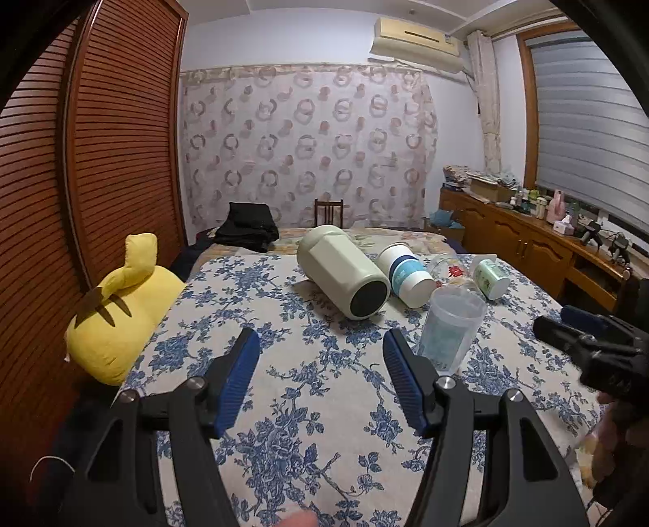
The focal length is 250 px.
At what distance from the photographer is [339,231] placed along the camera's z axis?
36.6 cm

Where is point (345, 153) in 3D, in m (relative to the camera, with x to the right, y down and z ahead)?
(0.197, -0.991, 1.954)

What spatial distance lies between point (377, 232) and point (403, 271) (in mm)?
1223

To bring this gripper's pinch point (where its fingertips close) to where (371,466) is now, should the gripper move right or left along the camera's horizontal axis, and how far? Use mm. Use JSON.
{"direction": "right", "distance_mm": 37}

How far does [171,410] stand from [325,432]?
0.504 ft

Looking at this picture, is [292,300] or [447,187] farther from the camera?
[447,187]

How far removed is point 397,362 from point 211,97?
2358 millimetres

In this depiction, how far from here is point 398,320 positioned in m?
0.31

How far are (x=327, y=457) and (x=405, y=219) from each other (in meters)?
2.29

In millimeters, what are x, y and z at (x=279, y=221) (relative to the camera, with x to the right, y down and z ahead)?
(-379, -427, 2154)

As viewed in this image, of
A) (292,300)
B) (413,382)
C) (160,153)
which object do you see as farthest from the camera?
(160,153)

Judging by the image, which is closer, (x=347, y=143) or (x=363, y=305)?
(x=363, y=305)

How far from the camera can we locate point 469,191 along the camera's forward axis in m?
1.75

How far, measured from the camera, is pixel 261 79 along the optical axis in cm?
159.8

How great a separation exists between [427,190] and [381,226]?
22.93 inches

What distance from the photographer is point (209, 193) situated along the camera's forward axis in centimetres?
198.1

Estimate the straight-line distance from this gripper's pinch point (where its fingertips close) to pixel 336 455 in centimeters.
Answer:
11.1

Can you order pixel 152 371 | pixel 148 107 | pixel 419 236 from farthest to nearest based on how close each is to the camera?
1. pixel 419 236
2. pixel 148 107
3. pixel 152 371

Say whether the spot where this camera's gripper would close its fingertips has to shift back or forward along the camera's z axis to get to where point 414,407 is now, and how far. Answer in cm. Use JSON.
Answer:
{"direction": "back", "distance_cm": 6.0}

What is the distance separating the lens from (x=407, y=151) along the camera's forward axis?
1.95m

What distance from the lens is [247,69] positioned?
1.54 metres

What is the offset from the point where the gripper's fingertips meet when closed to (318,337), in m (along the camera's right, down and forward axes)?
(-0.004, 0.045, 0.152)

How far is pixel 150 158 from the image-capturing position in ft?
2.67

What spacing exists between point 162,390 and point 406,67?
256.4 centimetres

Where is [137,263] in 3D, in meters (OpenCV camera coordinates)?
(-0.458, -0.015, 0.492)

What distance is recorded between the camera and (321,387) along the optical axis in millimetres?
217

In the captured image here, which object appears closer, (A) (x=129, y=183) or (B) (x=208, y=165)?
(A) (x=129, y=183)
